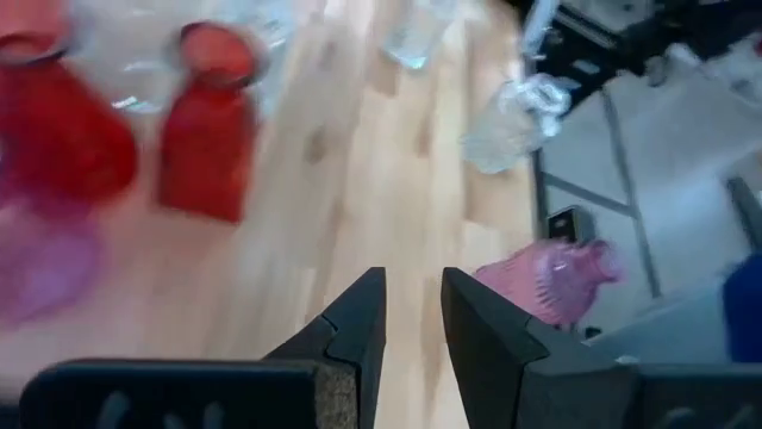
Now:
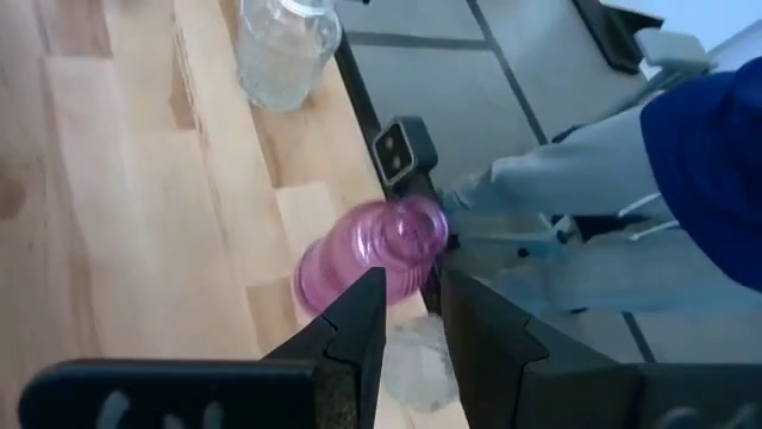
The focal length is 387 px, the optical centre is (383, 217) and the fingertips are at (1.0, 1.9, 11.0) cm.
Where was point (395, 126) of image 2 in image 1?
[569, 212]
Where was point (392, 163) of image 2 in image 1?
[556, 238]
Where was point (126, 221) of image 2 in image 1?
[370, 194]
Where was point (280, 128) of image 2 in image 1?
[480, 181]
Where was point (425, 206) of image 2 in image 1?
[606, 249]
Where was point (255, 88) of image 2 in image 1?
[472, 150]
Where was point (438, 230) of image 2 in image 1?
[615, 270]
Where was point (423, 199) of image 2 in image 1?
[606, 247]
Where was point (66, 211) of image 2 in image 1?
[341, 172]
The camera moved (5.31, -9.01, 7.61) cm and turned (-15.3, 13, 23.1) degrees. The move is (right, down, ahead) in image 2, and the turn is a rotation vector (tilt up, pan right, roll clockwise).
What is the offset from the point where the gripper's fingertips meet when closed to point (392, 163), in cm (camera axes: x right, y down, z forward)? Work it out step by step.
In image 1: (556, 238)
Lens distortion: small
Corrected for the turn = (556, 238) rotated by (15.3, -13, -23.1) degrees = (440, 87)
Parallax in y = 87 - 163 = -76 px
Pixels from centre = 87 - 217 = -130 px
Depth = (focal length * move down - pixels from centre * move ahead) / parallax = (387 * (-9.01) - (-130) * 7.61) / (-76) = (-3486.87 - (-989.3)) / (-76) = -2497.57 / (-76) = 32.9 cm
Right of the camera = (x - centre x) * depth / focal length = (392 - 383) * 32.9 / 387 = 0.8 cm
Down from the camera = (y - centre y) * depth / focal length = (163 - 217) * 32.9 / 387 = -4.6 cm
Offset = (right, down, depth) - fingertips = (0.8, -4.6, 32.9) - (1.0, 1.9, 11.0) = (-0.2, -6.5, 21.9) cm
Is that point where the fingertips would close? no
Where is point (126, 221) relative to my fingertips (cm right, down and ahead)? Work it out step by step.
In image 1: (370, 194)
Lens distortion: small
Corrected for the turn = (370, 194) rotated by (15.3, -13, -23.1) degrees = (248, 112)
Parallax in x = 248 - 126 = 122 px
Pixels from centre = 248 - 383 = -135 px
Depth = (focal length * move right - pixels from centre * move ahead) / parallax = (387 * 5.31 - (-135) * 7.61) / 122 = (2054.97 - (-1027.35)) / 122 = 3082.32 / 122 = 25.3 cm
Right of the camera ~ -17.0 cm
Down from the camera ~ 0.2 cm
Offset = (right, down, depth) - fingertips = (-17.0, 0.2, 25.3) - (1.0, 1.9, 11.0) = (-18.0, -1.7, 14.3) cm
Is that point where the fingertips would close? no
